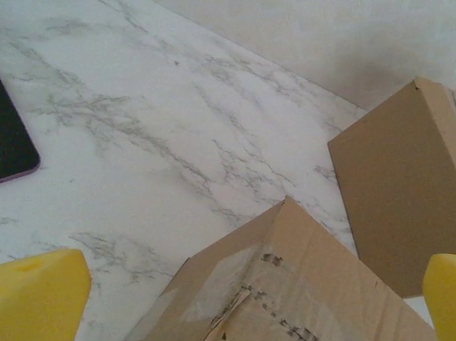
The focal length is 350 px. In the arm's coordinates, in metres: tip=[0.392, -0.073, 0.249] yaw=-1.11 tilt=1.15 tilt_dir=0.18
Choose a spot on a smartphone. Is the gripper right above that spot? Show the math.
Smartphone: pixel (4, 153)
Spot straight below the gripper: (99, 335)
Gap right in the picture ~ -0.108 m
Gap up in the picture ~ 0.129 m
Picture right, in the arm's axes = (cos(yaw), sin(yaw)) = (cos(-1.11), sin(-1.11)) = (0.445, -0.896)
Picture up, in the arm's axes = (-sin(yaw), cos(yaw)) = (0.896, 0.445)
Move = gap right * picture right + gap up * picture up = -0.108 * (0.445, -0.896) + 0.129 * (0.896, 0.445) = (0.068, 0.154) m
New position = tip + move = (0.392, -0.073) + (0.068, 0.154) = (0.460, 0.081) m
Distance to move = sqrt(0.068**2 + 0.154**2) = 0.168 m
Lined up (within 0.02 m)? 0.168 >= 0.02, so no
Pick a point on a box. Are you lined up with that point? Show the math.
Box: pixel (429, 182)
Spot straight below the gripper: (99, 335)
Gap right in the picture ~ 0.280 m
Gap up in the picture ~ 0.156 m
Picture right, in the arm's axes = (cos(yaw), sin(yaw)) = (cos(-1.11), sin(-1.11)) = (0.445, -0.896)
Picture up, in the arm's axes = (-sin(yaw), cos(yaw)) = (0.896, 0.445)
Move = gap right * picture right + gap up * picture up = 0.280 * (0.445, -0.896) + 0.156 * (0.896, 0.445) = (0.264, -0.181) m
New position = tip + move = (0.392, -0.073) + (0.264, -0.181) = (0.656, -0.254) m
Distance to move = sqrt(0.264**2 + (-0.181)**2) = 0.320 m
Lined up (within 0.02 m)? 0.320 >= 0.02, so no
